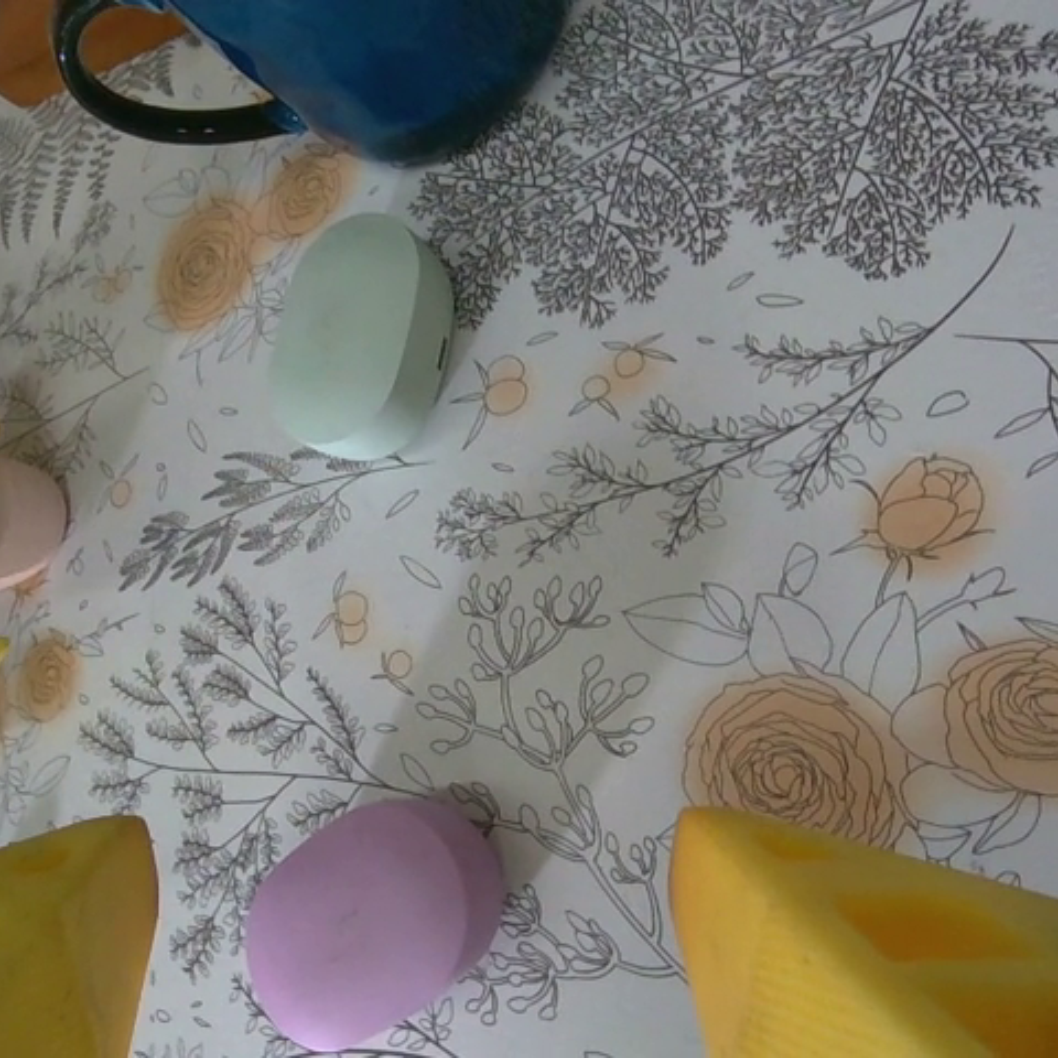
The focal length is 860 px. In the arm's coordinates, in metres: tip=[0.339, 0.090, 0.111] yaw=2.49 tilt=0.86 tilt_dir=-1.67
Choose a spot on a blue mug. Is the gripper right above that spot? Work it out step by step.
Blue mug: at (355, 67)
Going straight down, the gripper lands at: (664, 806)
Offset right in the picture ≈ -0.040 m
Offset up in the picture ≈ 0.163 m
Picture right, in the arm's axes = (cos(yaw), sin(yaw)) = (cos(2.49), sin(2.49)) = (-0.795, 0.606)
Picture up, in the arm's axes = (-sin(yaw), cos(yaw)) = (-0.606, -0.795)
Move = offset right × picture right + offset up × picture up = -0.040 × (-0.795, 0.606) + 0.163 × (-0.606, -0.795) = (-0.067, -0.154) m
Goal = tip + move = (0.339, 0.090) + (-0.067, -0.154) = (0.272, -0.064) m
Distance to move = √((-0.067)² + (-0.154)²) = 0.168 m
Lined up (within 0.02 m)? 0.168 ≥ 0.02, so no
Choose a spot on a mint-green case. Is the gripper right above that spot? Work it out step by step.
Mint-green case: at (364, 336)
Going straight down, the gripper lands at: (664, 806)
Offset right in the picture ≈ -0.051 m
Offset up in the picture ≈ 0.106 m
Picture right, in the arm's axes = (cos(yaw), sin(yaw)) = (cos(2.49), sin(2.49)) = (-0.795, 0.606)
Picture up, in the arm's axes = (-sin(yaw), cos(yaw)) = (-0.606, -0.795)
Move = offset right × picture right + offset up × picture up = -0.051 × (-0.795, 0.606) + 0.106 × (-0.606, -0.795) = (-0.024, -0.115) m
Goal = tip + move = (0.339, 0.090) + (-0.024, -0.115) = (0.315, -0.025) m
Distance to move = √((-0.024)² + (-0.115)²) = 0.117 m
Lined up (within 0.02 m)? 0.117 ≥ 0.02, so no
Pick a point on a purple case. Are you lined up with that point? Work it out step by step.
Purple case: at (371, 913)
Going straight down, the gripper lands at: (664, 806)
Offset right in the picture ≈ -0.053 m
Offset up in the picture ≈ -0.021 m
Picture right, in the arm's axes = (cos(yaw), sin(yaw)) = (cos(2.49), sin(2.49)) = (-0.795, 0.606)
Picture up, in the arm's axes = (-sin(yaw), cos(yaw)) = (-0.606, -0.795)
Move = offset right × picture right + offset up × picture up = -0.053 × (-0.795, 0.606) + (-0.021) × (-0.606, -0.795) = (0.055, -0.015) m
Goal = tip + move = (0.339, 0.090) + (0.055, -0.015) = (0.394, 0.075) m
Distance to move = √(0.055² + (-0.015)²) = 0.057 m
Lined up (within 0.02 m)? 0.057 ≥ 0.02, so no
